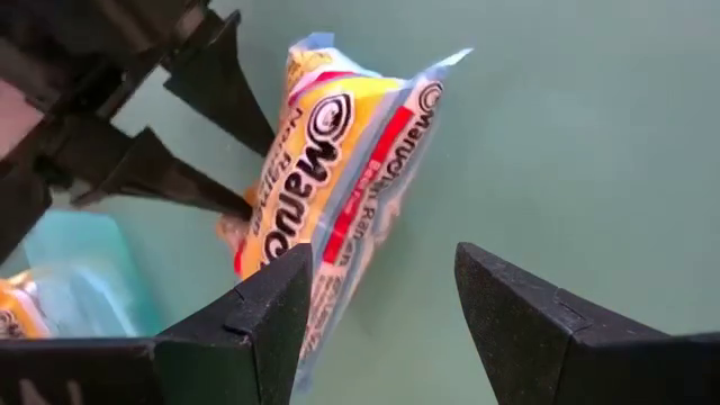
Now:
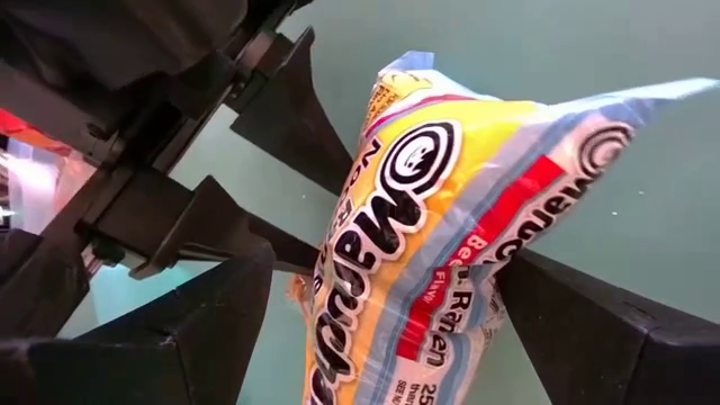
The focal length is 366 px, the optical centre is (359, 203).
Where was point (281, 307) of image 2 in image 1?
[218, 251]
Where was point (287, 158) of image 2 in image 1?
[224, 120]
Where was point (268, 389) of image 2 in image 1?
hidden
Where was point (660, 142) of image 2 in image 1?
[487, 115]
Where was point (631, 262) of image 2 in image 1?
[468, 195]
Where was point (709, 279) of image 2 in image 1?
[506, 203]
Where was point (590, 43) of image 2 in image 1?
[450, 44]
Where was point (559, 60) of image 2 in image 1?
[431, 54]
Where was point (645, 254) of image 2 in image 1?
[475, 189]
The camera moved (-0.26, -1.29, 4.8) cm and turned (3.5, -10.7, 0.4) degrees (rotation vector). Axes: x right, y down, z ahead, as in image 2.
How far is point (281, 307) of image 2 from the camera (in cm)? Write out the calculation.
In image 1: (218, 251)
Lens distortion: small
With the camera's turn undone = (218, 251) rotated by (-3.5, 10.7, -0.4) degrees = (291, 272)
Disparity in y = 272 − 307 = -35 px
Pixels from centre = 272 − 203 = 69 px
Depth = (focal length × move down − pixels from centre × move ahead) / disparity = (366 × (-1.29) − 69 × 4.8) / (-35) = (-472.14 − 331.2) / (-35) = -803.34 / (-35) = 23.0 cm
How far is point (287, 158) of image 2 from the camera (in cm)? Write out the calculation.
In image 1: (224, 120)
Lens distortion: small
With the camera's turn undone = (224, 120) rotated by (-3.5, 10.7, -0.4) degrees = (298, 147)
Disparity in x = 298 − 287 = 11 px
Pixels from centre = 298 − 359 = -61 px
Depth = (focal length × move right − pixels from centre × move ahead) / disparity = (366 × (-0.26) − (-61) × 4.8) / 11 = (-95.16 − (-292.8)) / 11 = 197.64 / 11 = 18.0 cm
